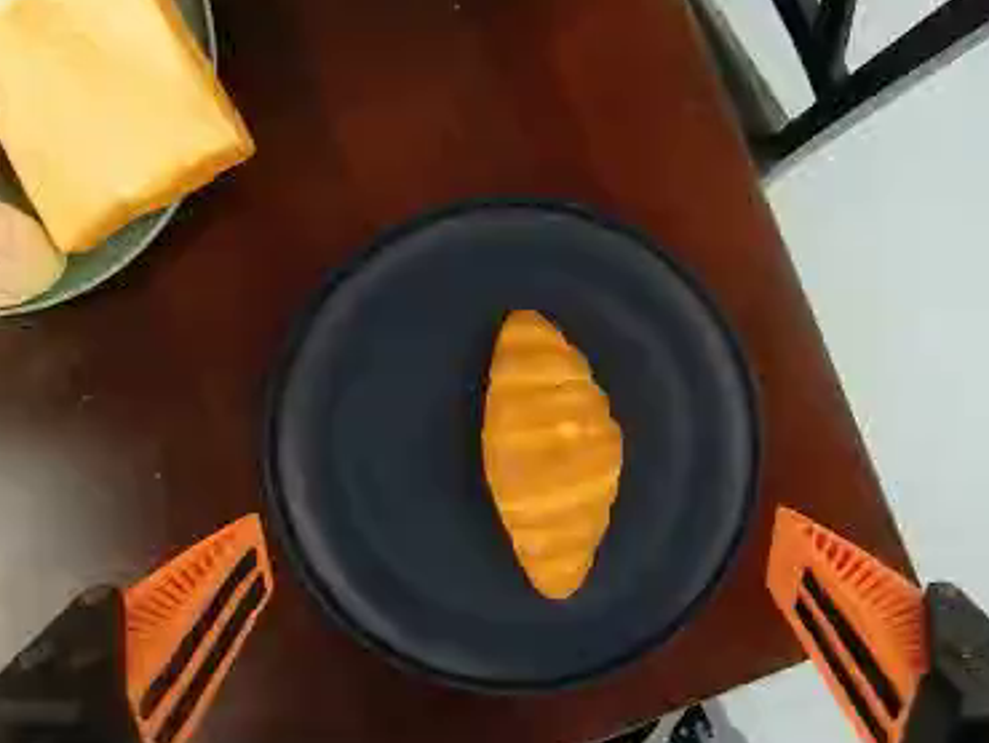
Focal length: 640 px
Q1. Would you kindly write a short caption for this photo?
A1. A robot gripper hovers over a tabletop where food is set out.

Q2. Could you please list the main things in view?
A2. A croissant on a dark plate, a second plate with a yellow block-shaped item and a pale rounded item, a brown table, and two orange gripper fingers are in view.

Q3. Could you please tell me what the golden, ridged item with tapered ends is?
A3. A croissant

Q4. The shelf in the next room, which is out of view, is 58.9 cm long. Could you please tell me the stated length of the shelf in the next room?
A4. 58.9 cm

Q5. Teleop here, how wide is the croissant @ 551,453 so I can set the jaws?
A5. Approx. 6.8cm.

